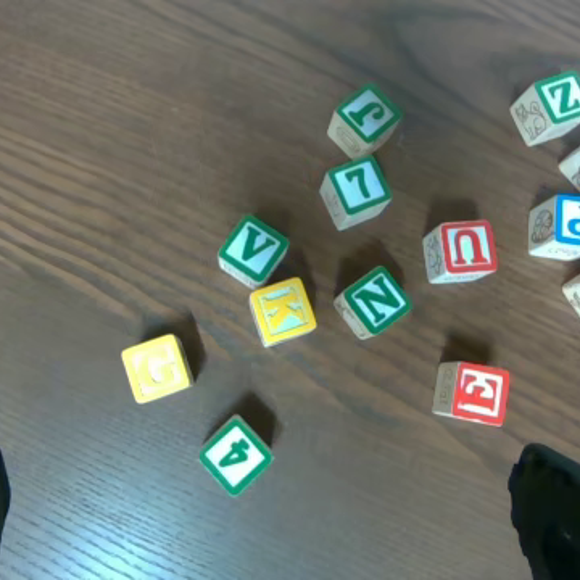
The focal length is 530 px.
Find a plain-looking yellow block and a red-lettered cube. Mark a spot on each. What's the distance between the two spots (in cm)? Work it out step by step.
Plain-looking yellow block: pixel (152, 360), depth: about 28.2 cm
Red-lettered cube: pixel (471, 393), depth: about 28.3 cm
Gap across the image: about 17.3 cm
Depth gap = 28.3 - 28.2 = 0.1 cm
Distance = sqrt(gap across the image^2 + depth gap^2) = sqrt(17.3^2 + 0.1^2) = 17.3 cm
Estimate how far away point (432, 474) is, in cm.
30.4
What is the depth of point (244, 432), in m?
0.276
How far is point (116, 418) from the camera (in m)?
0.305
